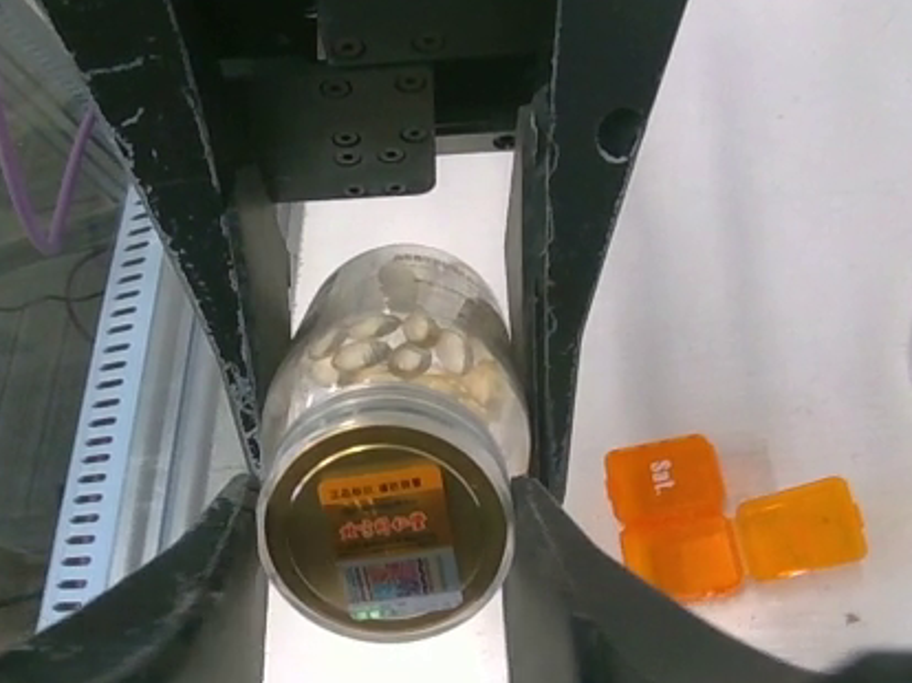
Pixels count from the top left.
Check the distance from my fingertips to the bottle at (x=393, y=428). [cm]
Around 2.8 centimeters.
